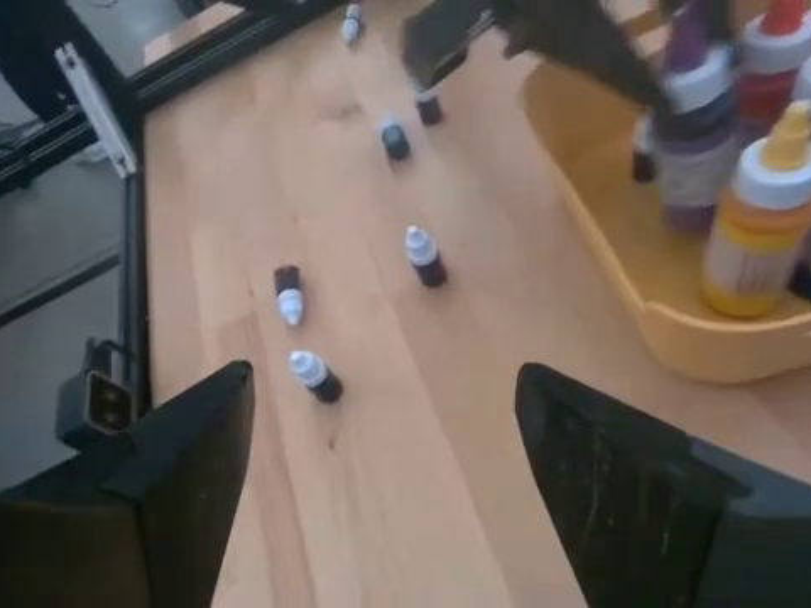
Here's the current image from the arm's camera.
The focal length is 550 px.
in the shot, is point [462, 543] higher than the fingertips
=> no
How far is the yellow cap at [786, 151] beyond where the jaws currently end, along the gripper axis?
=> 11.6 centimetres
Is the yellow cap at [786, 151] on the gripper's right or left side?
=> right
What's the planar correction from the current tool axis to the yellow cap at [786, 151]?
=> right by 15.8 centimetres, up by 3.8 centimetres
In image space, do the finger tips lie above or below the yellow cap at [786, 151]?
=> below
